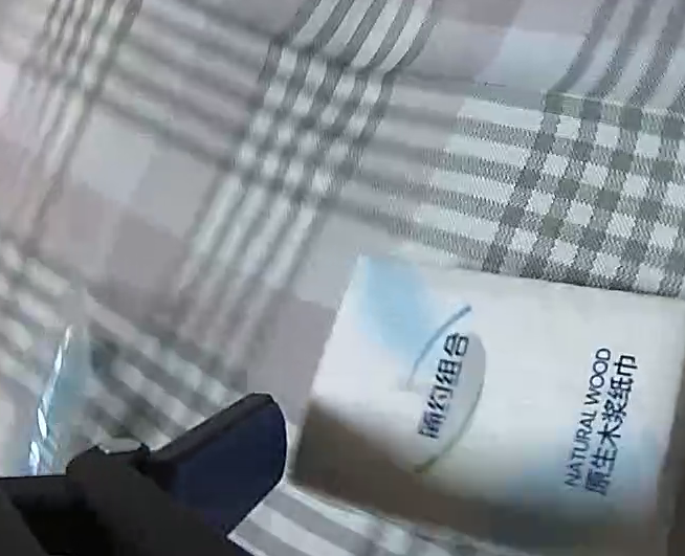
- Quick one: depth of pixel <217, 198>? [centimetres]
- 23.2 centimetres
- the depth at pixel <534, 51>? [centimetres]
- 19.8 centimetres
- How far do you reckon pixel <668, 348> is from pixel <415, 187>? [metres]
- 0.096 metres
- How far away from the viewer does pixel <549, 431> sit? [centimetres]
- 12.2 centimetres
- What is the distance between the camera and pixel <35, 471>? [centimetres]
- 22.8 centimetres
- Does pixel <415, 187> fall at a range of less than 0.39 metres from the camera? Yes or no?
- yes
